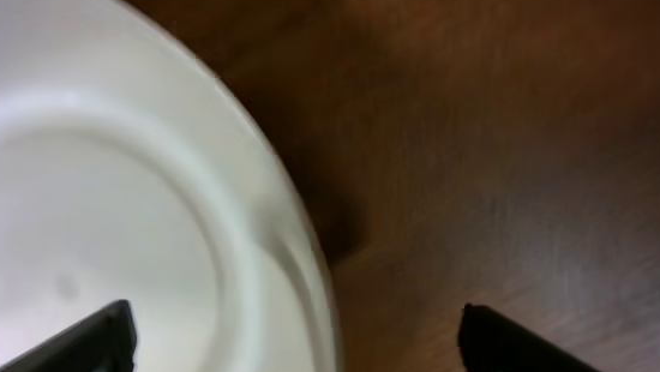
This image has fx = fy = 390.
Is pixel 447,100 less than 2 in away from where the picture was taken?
no
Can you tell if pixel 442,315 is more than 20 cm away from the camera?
no
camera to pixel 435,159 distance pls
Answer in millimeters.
About 135 mm from the camera.
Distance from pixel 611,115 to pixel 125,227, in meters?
The distance is about 0.173 m.
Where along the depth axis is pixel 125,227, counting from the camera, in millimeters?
Looks like 141 mm.
